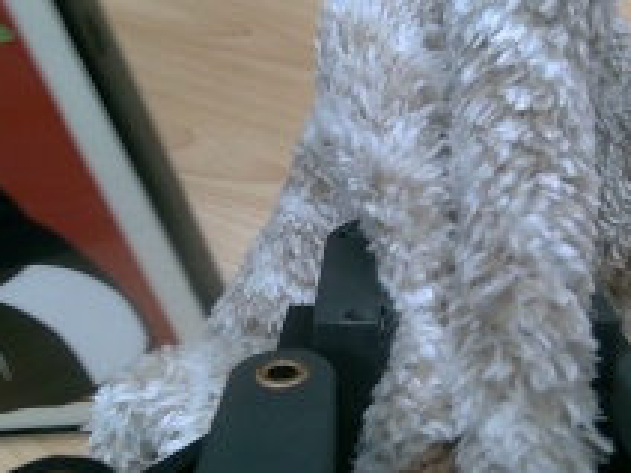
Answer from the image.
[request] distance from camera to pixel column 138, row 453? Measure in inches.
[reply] Looks like 3.7 in.
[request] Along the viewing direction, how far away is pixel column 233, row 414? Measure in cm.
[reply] It's roughly 6.8 cm from the lens.
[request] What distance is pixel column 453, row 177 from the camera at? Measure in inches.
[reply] I'd say 3.2 in.
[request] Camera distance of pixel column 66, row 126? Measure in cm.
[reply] Pixel column 66, row 126 sits about 14.2 cm away.
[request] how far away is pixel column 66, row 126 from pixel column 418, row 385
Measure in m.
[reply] It's about 0.101 m.
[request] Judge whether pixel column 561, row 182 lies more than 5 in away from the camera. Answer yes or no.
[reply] No
